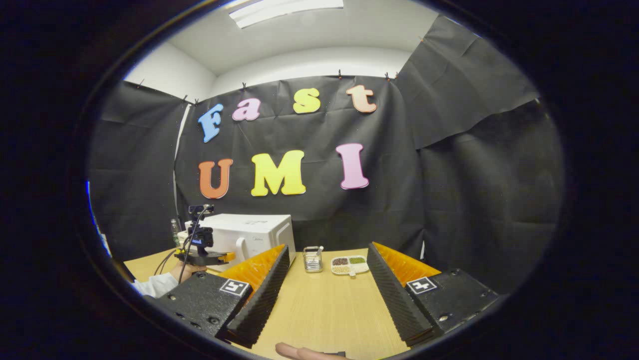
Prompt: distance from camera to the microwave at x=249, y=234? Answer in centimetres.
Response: About 47.0 centimetres

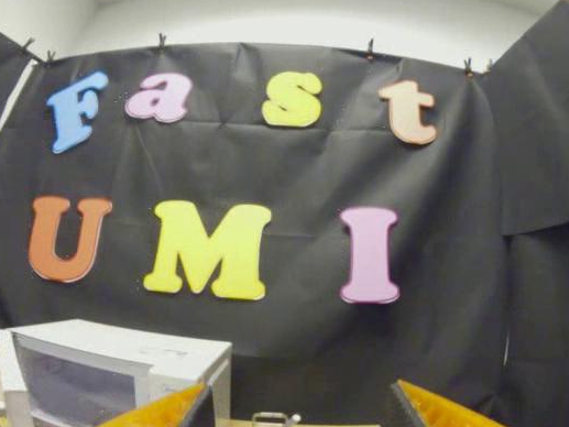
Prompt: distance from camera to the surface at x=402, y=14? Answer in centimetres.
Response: About 158.2 centimetres

